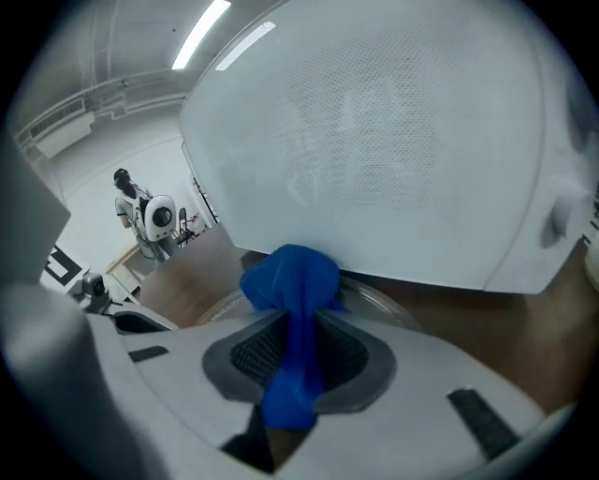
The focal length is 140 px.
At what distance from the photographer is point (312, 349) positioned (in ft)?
0.306

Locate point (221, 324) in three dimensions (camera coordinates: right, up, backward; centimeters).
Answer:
(-4.5, -4.8, -6.6)

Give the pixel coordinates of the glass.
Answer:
[374, 302]

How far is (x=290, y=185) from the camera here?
0.116 meters

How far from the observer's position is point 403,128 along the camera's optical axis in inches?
2.16

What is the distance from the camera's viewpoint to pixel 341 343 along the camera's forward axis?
0.070 meters

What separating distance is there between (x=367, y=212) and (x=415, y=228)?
0.120ft

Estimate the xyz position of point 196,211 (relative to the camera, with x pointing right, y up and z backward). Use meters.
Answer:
(-2.247, 0.590, -2.565)

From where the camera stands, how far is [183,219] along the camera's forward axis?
202.1cm

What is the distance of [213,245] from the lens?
345mm

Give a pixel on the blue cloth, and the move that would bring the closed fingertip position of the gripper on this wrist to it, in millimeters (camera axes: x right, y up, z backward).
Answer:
(295, 328), offset (2, -15, 9)

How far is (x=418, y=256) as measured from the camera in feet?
0.309

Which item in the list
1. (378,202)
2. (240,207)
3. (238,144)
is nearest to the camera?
(378,202)

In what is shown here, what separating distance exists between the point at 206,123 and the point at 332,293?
0.713ft

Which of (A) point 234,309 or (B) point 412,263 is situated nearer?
(B) point 412,263

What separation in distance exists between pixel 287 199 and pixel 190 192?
3.373m

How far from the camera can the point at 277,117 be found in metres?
0.083

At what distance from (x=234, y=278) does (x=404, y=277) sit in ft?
0.751

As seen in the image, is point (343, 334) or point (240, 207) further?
point (240, 207)
